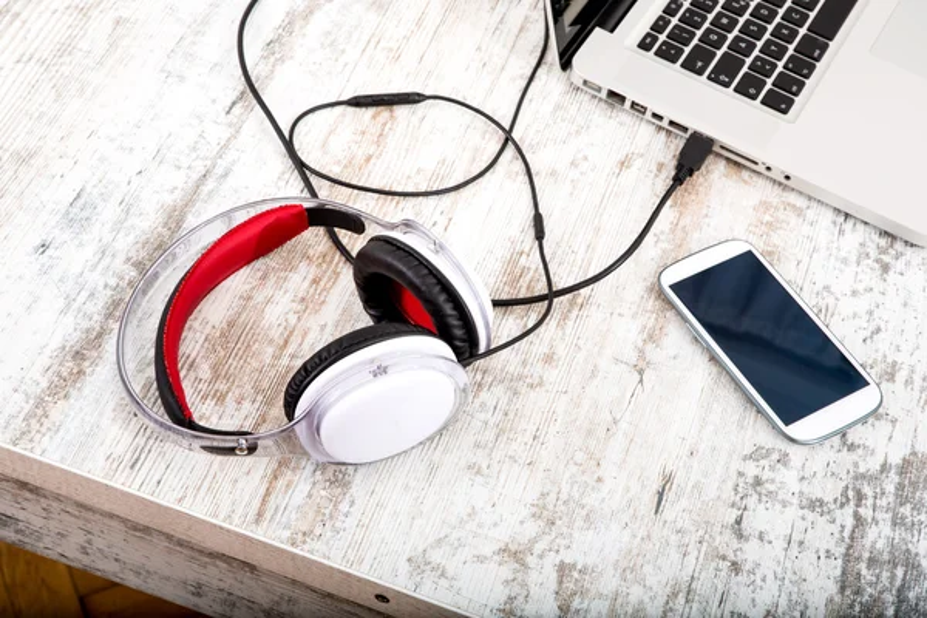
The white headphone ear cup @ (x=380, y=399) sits 0.624 m from the camera.
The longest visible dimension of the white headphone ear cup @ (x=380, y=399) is 0.081 m.
